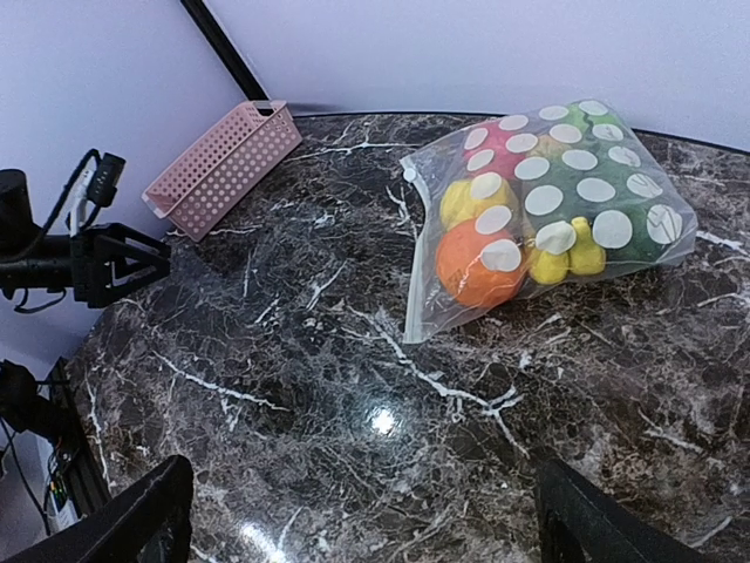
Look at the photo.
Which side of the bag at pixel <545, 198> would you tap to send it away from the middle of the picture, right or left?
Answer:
left
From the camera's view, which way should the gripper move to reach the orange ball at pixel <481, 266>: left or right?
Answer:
right
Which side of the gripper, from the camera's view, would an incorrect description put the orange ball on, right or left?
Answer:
left
